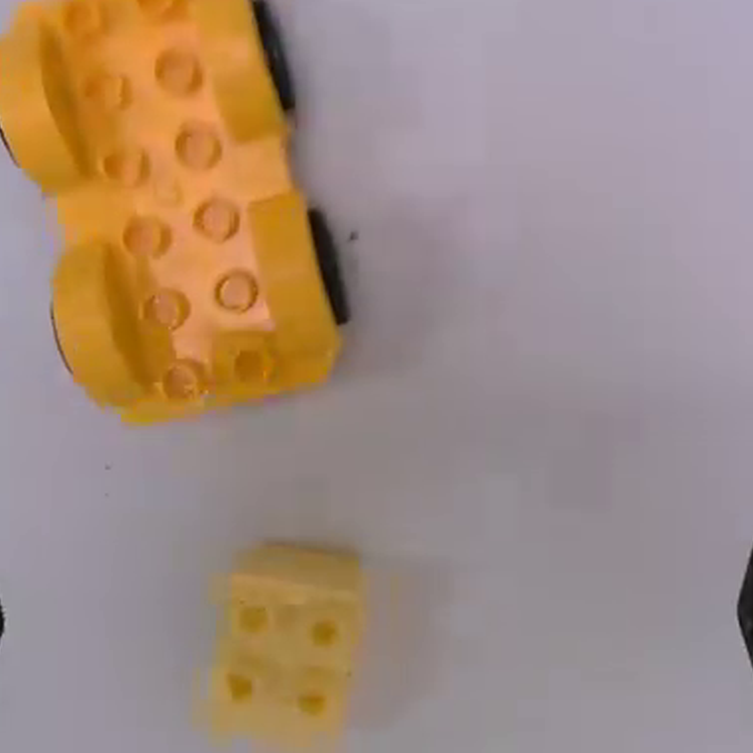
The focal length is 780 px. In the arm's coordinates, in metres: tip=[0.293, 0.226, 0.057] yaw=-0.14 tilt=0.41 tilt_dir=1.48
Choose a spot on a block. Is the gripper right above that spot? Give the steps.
Block: at (135, 94)
Going straight down, the gripper lands at: (374, 424)
Error right in the image: about -0.049 m
Error up in the image: about 0.074 m
Image right, in the arm's axes = (cos(yaw), sin(yaw)) = (cos(-0.14), sin(-0.14)) = (0.990, -0.140)
Image up, in the arm's axes = (-sin(yaw), cos(yaw)) = (0.140, 0.990)
Move = error right * image right + error up * image up = -0.049 * (0.990, -0.140) + 0.074 * (0.140, 0.990) = (-0.038, 0.080) m
Target = tip + move = (0.293, 0.226) + (-0.038, 0.080) = (0.255, 0.306) m
Distance to move = sqrt((-0.038)^2 + 0.080^2) = 0.089 m
Lined up (within 0.02 m)? 0.089 >= 0.02, so no
